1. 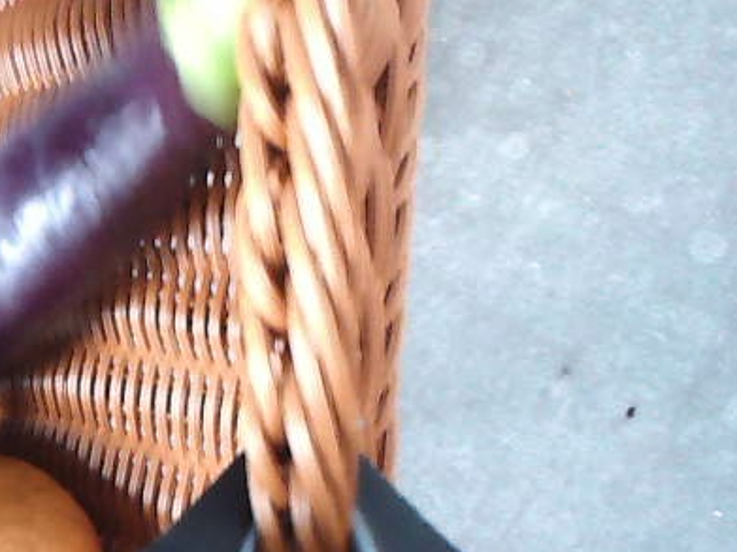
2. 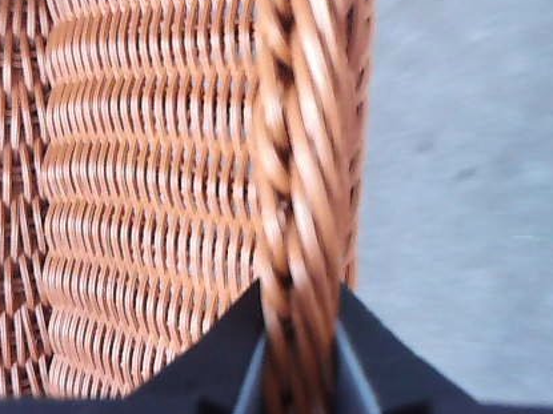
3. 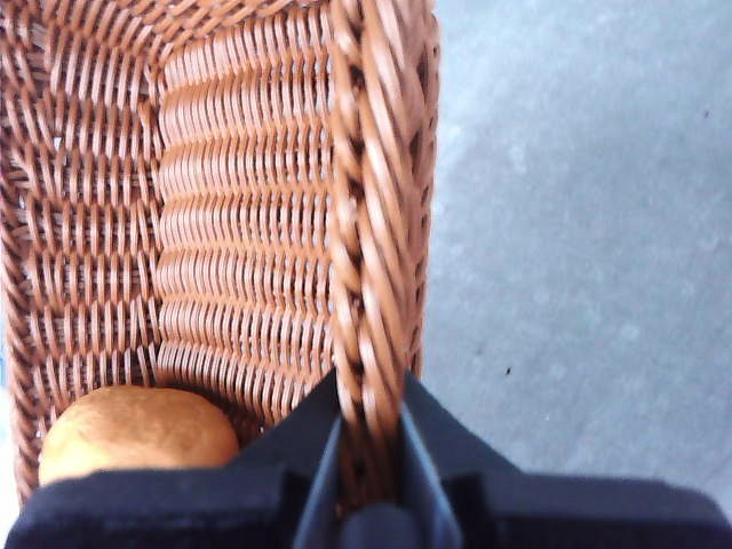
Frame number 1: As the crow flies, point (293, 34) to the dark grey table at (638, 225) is 220 mm.
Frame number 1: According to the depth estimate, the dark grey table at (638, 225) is 296 mm from the camera.
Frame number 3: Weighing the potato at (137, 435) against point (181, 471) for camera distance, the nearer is point (181, 471).
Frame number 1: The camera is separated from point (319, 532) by 99 mm.
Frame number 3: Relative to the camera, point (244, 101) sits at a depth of 178 mm.
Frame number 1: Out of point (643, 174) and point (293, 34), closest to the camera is point (293, 34).
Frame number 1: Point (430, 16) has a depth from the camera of 337 mm.
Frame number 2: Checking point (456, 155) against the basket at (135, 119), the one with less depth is the basket at (135, 119).
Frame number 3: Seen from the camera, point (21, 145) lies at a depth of 182 mm.
